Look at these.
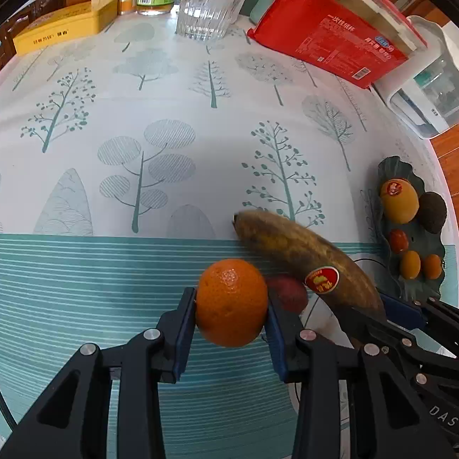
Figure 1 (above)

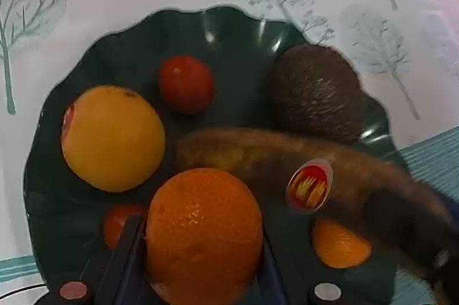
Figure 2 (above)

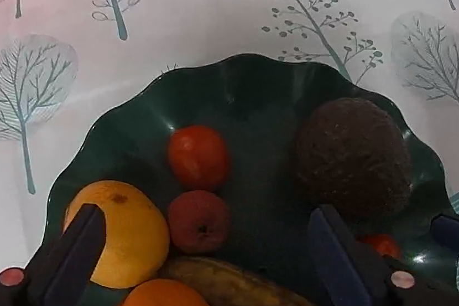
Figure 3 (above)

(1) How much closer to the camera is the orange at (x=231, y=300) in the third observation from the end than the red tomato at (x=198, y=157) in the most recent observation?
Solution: 0.08 m
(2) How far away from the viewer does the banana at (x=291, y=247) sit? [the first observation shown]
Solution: 0.14 m
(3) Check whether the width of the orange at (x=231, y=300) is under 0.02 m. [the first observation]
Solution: no
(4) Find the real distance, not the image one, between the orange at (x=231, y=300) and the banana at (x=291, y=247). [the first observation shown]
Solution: 0.06 m
